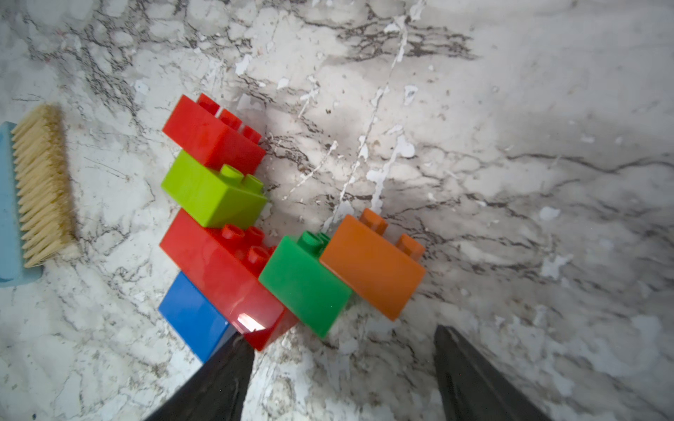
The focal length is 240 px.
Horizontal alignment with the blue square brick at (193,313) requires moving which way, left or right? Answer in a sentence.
With respect to the fingers, the blue square brick at (193,313) is located on the left.
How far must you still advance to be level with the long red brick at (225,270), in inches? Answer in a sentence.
For the fingertips to be even with the long red brick at (225,270), the arm must advance 0.3 in.
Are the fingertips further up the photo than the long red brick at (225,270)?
No.
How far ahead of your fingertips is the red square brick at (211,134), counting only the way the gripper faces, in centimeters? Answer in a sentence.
Along the tool axis, the red square brick at (211,134) sits beyond the tool tip by 4.0 cm.
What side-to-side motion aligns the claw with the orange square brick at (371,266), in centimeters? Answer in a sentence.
Laterally, the orange square brick at (371,266) lies away from the gripper tips by 1.0 cm right.
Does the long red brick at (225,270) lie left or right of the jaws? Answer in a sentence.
Compared with the jaws, the long red brick at (225,270) is off to the left.
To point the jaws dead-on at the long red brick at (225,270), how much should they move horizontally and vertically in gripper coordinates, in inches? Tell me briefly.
Move 1.7 in left and 1.1 in up.
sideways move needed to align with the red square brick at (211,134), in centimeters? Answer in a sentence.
The side offset from the fingertips to the red square brick at (211,134) works out to 5.5 cm left.
